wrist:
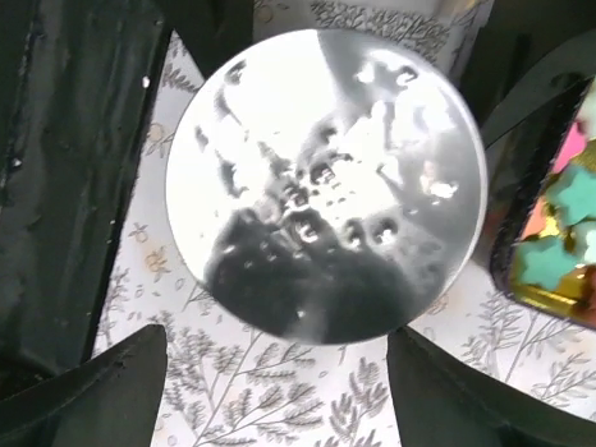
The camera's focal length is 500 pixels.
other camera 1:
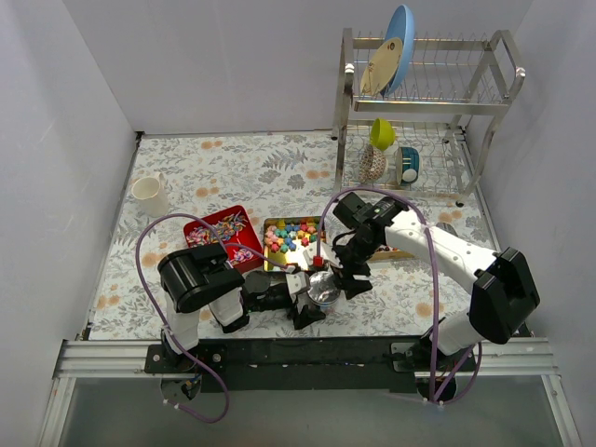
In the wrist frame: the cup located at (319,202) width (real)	83 millimetres
